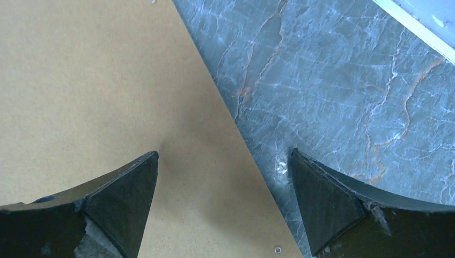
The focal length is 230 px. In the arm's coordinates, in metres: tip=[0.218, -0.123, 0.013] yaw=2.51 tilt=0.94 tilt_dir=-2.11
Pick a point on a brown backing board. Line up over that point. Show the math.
Brown backing board: pixel (109, 95)
Going straight down, the gripper lands at: (224, 155)
Gap right in the picture: about -0.083 m
Gap up in the picture: about 0.042 m
Picture right, in the arm's axes = (cos(yaw), sin(yaw)) = (cos(2.51), sin(2.51)) = (-0.807, 0.590)
Picture up, in the arm's axes = (-sin(yaw), cos(yaw)) = (-0.590, -0.807)
Move = gap right * picture right + gap up * picture up = -0.083 * (-0.807, 0.590) + 0.042 * (-0.590, -0.807) = (0.042, -0.083) m
Target = tip + move = (0.218, -0.123) + (0.042, -0.083) = (0.260, -0.206) m
Distance to move = sqrt(0.042^2 + (-0.083)^2) = 0.093 m
Lined up before the move (within 0.02 m)? 0.093 >= 0.02, so no
